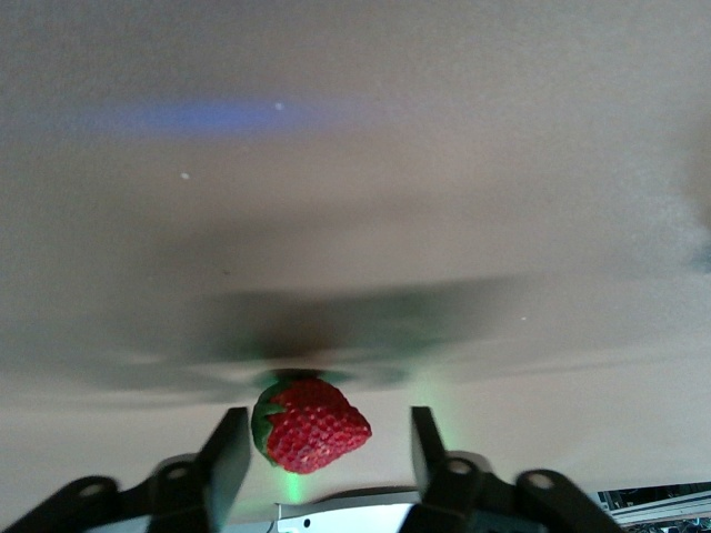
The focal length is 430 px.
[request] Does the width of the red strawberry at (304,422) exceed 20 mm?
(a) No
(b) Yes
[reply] b
